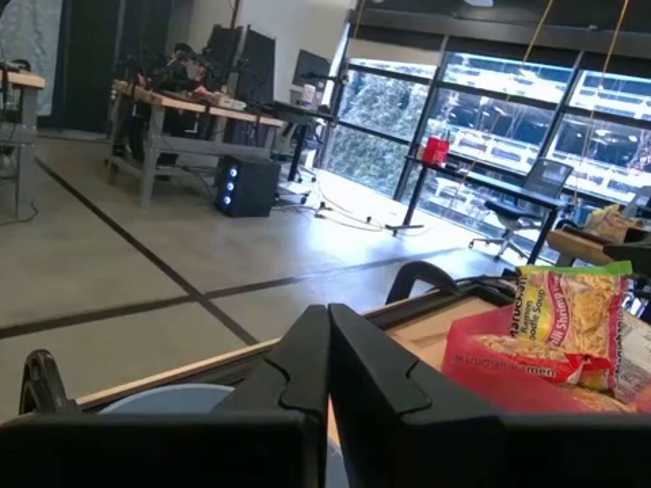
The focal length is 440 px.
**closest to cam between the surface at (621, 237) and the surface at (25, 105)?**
surface at (621, 237)

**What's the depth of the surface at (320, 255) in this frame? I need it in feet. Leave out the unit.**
11.2

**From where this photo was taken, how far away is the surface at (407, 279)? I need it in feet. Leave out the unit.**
2.5

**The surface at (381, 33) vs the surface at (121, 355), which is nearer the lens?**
surface at (121, 355)

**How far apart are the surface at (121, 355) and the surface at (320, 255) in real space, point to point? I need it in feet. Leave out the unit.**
6.3

